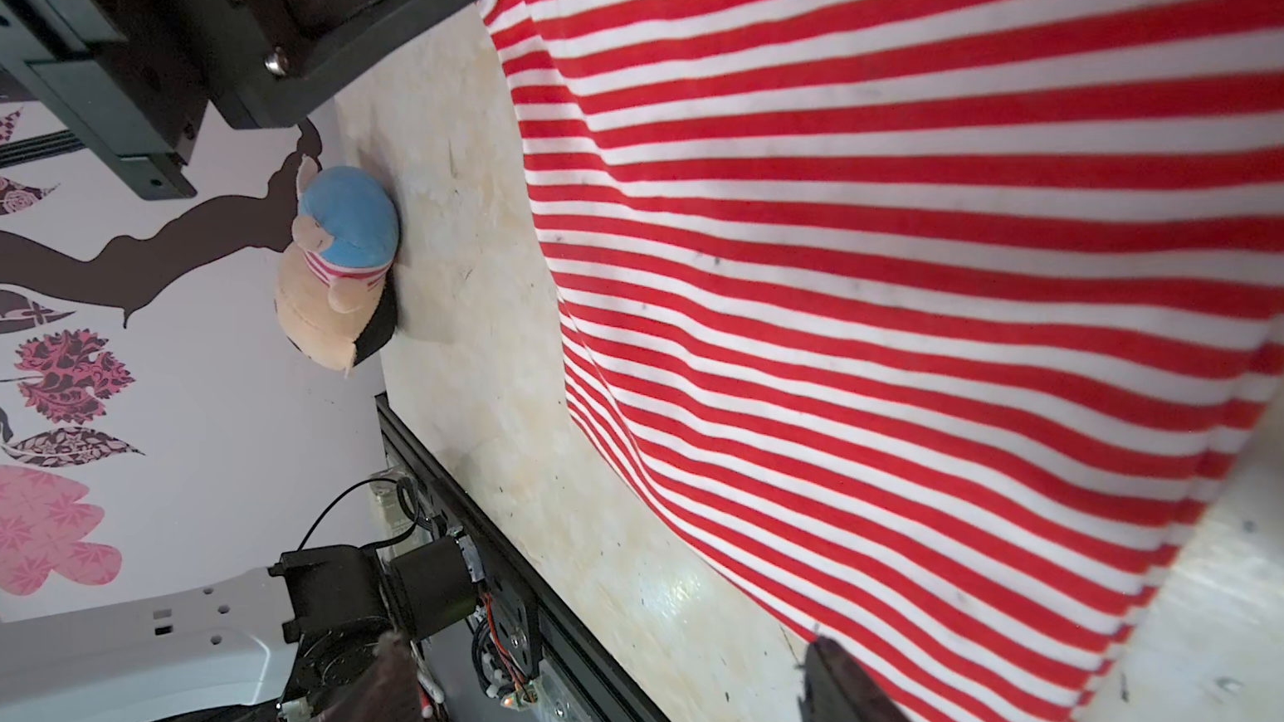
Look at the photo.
**To keep the part of the striped cloth @ (965,153) in the shot while discarding one half, right or left, which half goes?
[1] left
[2] right**
1

**Would pulling the plush toy to the left bring it closer to the centre of the photo?
[1] yes
[2] no**
2

